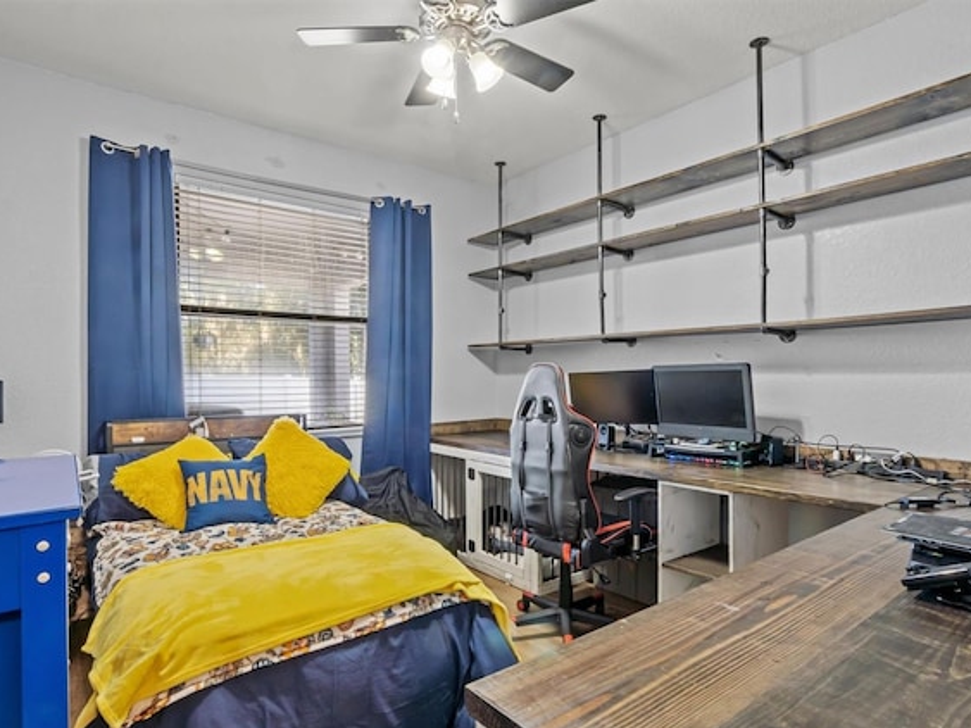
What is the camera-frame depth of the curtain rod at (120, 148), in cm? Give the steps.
Opposite edges: (100, 145), (139, 153)
True span across the view: about 20.0 cm
Apparent span = sqrt((139 - 100)^2 + (153 - 145)^2) = 40 px
Focal length: about 550 px
Distance from the camera = focal length * true span / apparent span = 550 * 20.0 / 40 = 275.0 cm
